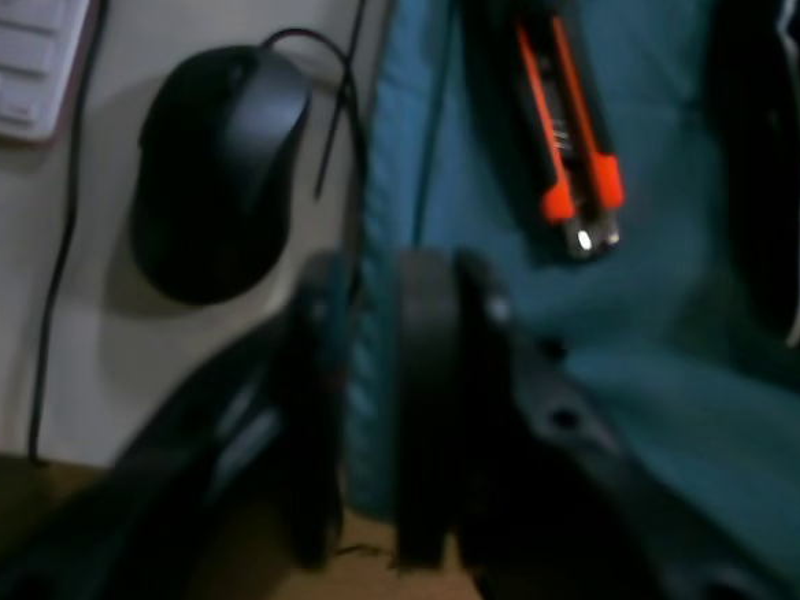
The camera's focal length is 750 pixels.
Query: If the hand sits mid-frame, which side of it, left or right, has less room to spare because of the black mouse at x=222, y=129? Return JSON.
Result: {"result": "left"}
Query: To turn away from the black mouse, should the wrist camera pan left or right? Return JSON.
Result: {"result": "right"}
